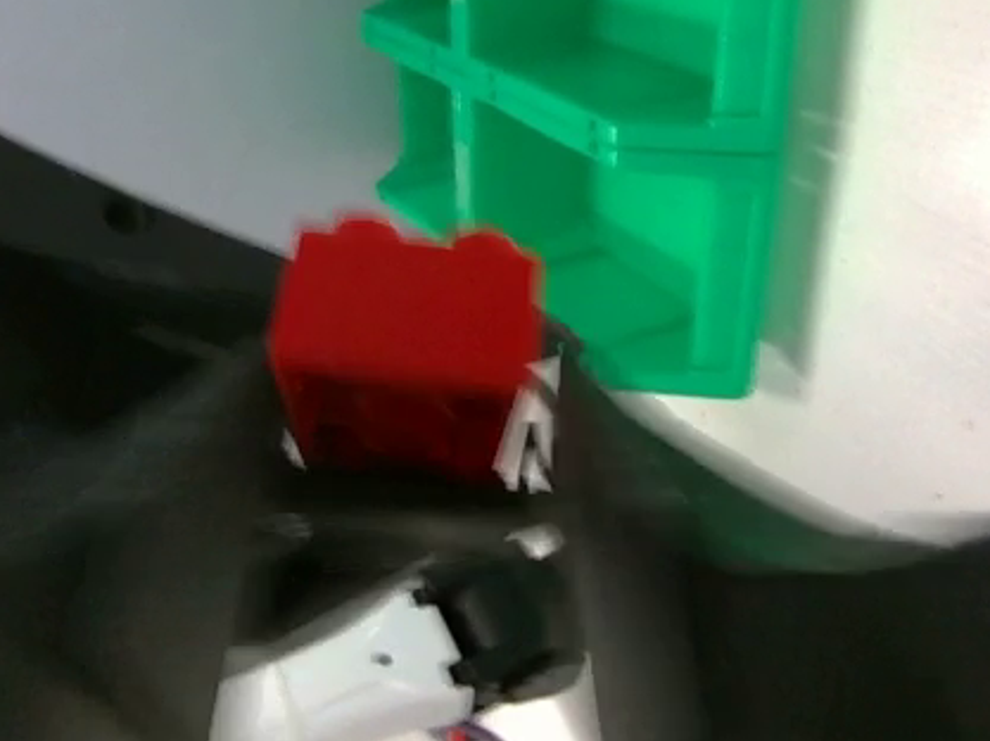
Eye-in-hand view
Width across the small red lego at [404, 340], please. Tell me briefly.
The small red lego at [404, 340]: about 32 mm.
Quick one: depth of the small red lego at [404, 340]? Answer in a sentence.
Its depth is about 115 mm.
